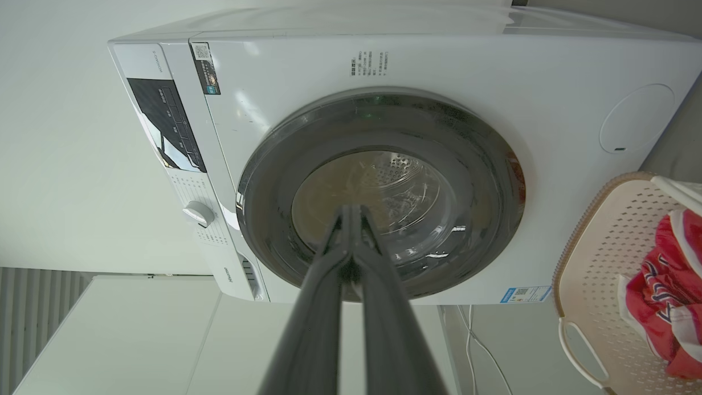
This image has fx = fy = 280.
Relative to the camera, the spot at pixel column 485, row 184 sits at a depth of 44.6 centimeters.
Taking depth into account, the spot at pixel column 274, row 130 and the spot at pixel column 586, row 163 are 49.8 centimeters apart.
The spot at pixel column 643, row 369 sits 40.5 centimeters from the camera.
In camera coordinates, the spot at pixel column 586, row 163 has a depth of 45.8 centimeters.
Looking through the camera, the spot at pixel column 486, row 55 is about 35.5 centimeters away.
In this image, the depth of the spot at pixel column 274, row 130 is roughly 37.5 centimeters.
